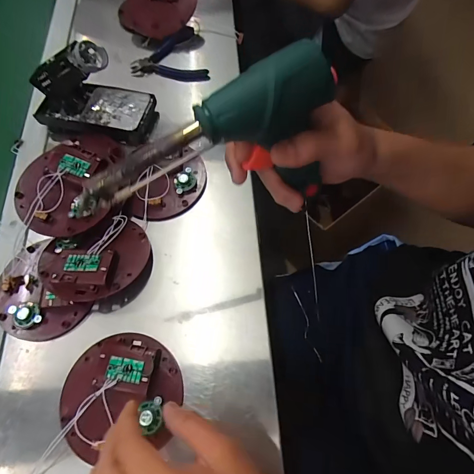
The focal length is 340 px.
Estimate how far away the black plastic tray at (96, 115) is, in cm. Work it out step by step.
Edge pixels: (40, 104), (156, 121)
Real size parallel to the image plane ≈ 17.5 cm
Size in the image = √((156 - 40)² + (121 - 104)²) = 117 px
Depth = focal length · real size / size in the image = 340 · 17.5 / 117 = 50.9 cm
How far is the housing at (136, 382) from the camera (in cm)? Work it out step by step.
Edge pixels: (93, 344), (93, 465)
Real size parallel to the image plane ≈ 12.2 cm
Size in the image = 465 - 344 = 121 px
Depth = focal length · real size / size in the image = 340 · 12.2 / 121 = 34.3 cm
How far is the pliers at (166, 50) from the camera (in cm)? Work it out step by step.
Edge pixels: (130, 70), (208, 70)
Real size parallel to the image plane ≈ 13.0 cm
Size in the image = 208 - 130 = 78 px
Depth = focal length · real size / size in the image = 340 · 13.0 / 78 = 56.7 cm
